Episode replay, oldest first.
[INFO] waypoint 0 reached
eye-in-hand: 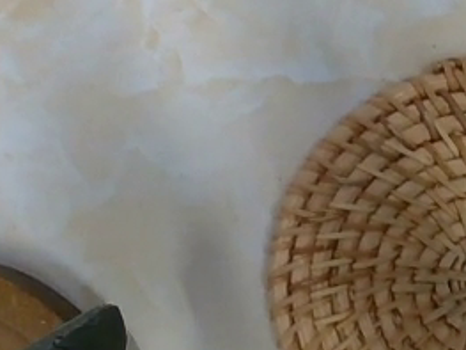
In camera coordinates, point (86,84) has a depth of 186mm.
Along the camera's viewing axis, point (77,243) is 185mm out.
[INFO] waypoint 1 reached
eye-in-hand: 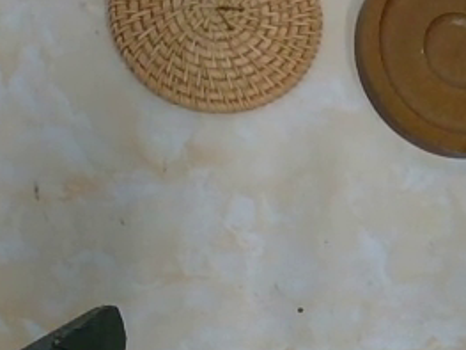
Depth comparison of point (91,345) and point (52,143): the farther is point (52,143).
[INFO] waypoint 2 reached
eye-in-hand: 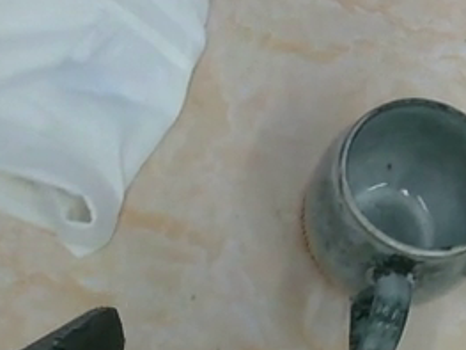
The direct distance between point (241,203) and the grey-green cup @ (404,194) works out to 94mm.
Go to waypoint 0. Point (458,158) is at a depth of 160mm.
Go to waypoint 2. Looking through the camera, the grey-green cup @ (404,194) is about 388mm away.
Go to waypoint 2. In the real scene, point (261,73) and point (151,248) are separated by 130mm, point to point.
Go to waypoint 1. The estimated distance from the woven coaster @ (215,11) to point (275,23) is 29mm.
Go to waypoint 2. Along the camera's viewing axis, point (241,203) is 402mm out.
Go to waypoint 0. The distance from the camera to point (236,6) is 178mm.
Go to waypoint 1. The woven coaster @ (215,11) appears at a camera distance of 336mm.
